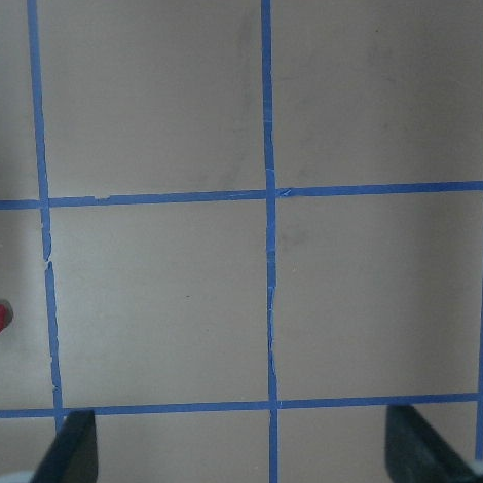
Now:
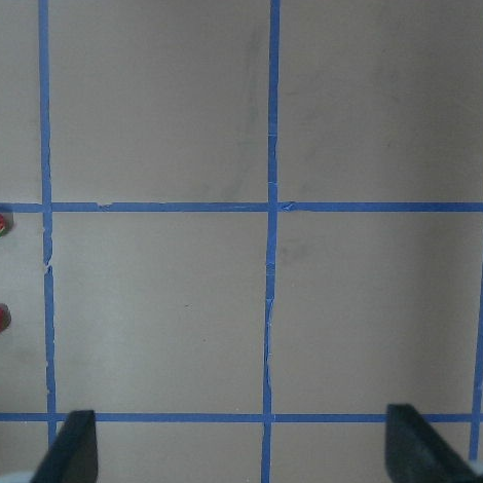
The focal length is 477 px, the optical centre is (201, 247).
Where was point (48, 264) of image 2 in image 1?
[48, 260]
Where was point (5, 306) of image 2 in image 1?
[7, 304]
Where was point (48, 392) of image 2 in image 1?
[54, 387]
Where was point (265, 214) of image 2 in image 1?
[263, 201]
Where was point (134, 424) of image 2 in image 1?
[140, 416]
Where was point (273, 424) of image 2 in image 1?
[280, 411]
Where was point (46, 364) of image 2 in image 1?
[51, 359]
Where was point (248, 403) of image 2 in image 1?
[253, 391]
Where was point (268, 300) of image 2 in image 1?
[270, 287]
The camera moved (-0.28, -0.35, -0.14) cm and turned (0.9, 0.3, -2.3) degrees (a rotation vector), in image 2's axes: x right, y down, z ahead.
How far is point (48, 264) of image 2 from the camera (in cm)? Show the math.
Match in image 1: (48, 260)
Lens distortion: small
With the camera's turn undone = (48, 260) rotated by (-0.9, -0.3, 2.3) degrees = (45, 261)
Parallax in x = 45 − 48 = -3 px, too small to triangulate
Estimated depth ≈ 52.3 cm
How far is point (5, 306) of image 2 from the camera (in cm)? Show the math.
Match in image 1: (7, 304)
Lens distortion: small
With the camera's turn undone = (7, 304) rotated by (-0.9, -0.3, 2.3) degrees = (1, 304)
Parallax in x = 1 − 5 = -4 px, too small to triangulate
Estimated depth ≈ 52.8 cm
